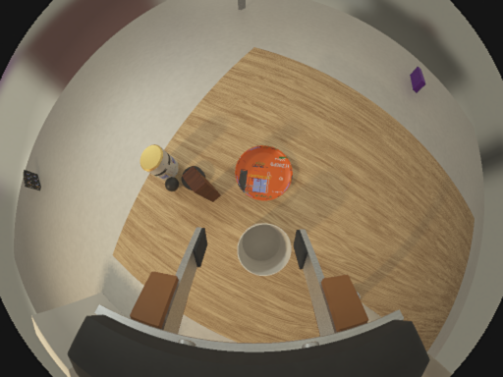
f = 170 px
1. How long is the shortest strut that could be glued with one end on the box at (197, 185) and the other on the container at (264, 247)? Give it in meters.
0.116
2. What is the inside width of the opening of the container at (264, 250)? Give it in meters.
0.103
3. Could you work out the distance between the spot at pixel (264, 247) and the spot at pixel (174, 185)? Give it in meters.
0.300
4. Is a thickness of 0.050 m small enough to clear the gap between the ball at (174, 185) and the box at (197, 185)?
Yes
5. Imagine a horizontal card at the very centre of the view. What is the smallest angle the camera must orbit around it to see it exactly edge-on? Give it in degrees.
79
